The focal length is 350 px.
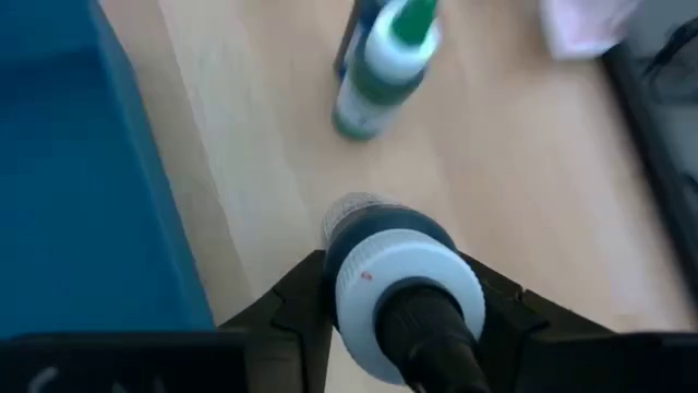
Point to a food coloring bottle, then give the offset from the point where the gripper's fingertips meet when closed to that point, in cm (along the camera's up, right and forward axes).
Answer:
[398, 286], offset (0.2, -0.1, -4.3)

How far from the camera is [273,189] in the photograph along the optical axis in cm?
21.9

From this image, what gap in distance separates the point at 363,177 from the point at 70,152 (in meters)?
0.17

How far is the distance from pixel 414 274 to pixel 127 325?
7.59 inches

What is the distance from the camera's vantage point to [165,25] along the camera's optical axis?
0.727 feet

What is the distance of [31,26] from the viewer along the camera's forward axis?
6.63 inches

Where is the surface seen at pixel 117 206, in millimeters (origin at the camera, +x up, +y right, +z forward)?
(-5, -133, 201)

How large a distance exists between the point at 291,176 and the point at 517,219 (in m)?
0.16

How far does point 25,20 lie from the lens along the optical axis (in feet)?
0.54

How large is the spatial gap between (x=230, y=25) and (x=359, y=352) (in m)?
0.23

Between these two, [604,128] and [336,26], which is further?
[604,128]

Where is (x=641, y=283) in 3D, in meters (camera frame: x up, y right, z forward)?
(-0.064, 0.219, 0.262)

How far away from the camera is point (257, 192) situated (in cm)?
21.7

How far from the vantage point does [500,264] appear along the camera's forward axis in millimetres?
243

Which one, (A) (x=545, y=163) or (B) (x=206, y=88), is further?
(A) (x=545, y=163)

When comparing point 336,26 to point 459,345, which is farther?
point 336,26

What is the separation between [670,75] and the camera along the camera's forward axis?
0.28m

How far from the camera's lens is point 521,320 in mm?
62

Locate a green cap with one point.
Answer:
[414, 20]
